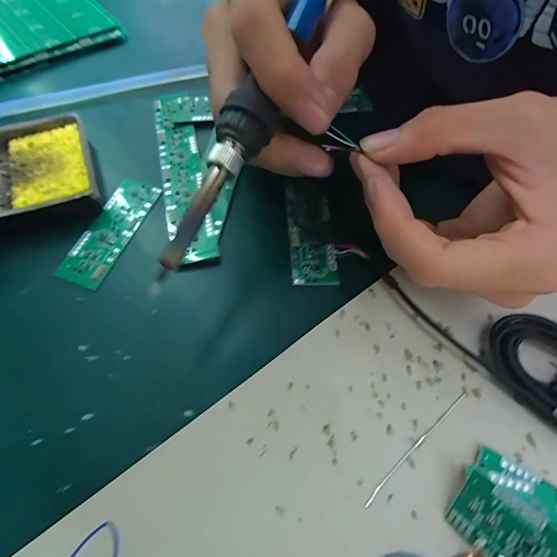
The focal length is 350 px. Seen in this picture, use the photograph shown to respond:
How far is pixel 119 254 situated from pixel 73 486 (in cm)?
11.0

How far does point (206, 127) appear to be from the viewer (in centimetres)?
24.3

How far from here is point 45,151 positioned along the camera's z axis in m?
0.21

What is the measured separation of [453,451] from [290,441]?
72 mm

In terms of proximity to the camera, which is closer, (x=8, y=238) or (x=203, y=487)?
(x=203, y=487)

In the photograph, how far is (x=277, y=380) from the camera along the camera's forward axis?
16.5 cm

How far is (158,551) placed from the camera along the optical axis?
133 millimetres

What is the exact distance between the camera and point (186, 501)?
0.464 ft

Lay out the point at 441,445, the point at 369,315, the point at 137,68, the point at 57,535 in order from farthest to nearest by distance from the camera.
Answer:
1. the point at 137,68
2. the point at 369,315
3. the point at 441,445
4. the point at 57,535

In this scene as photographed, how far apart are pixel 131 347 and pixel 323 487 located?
0.349 ft

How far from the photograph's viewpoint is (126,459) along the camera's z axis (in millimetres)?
146

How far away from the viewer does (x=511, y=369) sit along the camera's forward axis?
16.5 centimetres

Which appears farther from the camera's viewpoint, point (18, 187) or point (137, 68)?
point (137, 68)

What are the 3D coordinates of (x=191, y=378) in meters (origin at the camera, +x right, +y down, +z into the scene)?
(-0.041, 0.047, 0.166)

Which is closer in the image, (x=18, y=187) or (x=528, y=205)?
(x=528, y=205)

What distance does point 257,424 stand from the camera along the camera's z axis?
15.6 centimetres

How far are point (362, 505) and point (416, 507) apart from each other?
23 mm

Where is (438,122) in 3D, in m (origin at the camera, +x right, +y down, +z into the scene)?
(0.065, -0.064, 0.145)

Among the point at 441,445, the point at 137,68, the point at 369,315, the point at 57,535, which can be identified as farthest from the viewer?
the point at 137,68

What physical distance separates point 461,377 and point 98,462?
0.17 m

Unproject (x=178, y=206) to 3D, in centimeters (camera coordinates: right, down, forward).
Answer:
(-5.9, -4.2, 20.8)

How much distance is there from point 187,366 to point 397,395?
0.10m

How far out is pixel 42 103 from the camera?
0.792 feet
